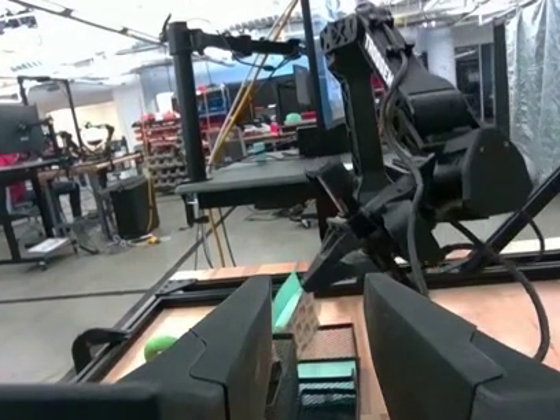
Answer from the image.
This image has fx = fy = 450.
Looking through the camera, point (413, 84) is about 47.4cm away.
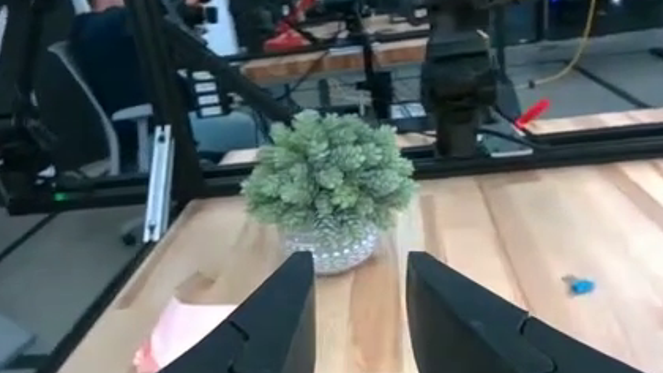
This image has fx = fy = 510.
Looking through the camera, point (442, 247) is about 49.9cm away.
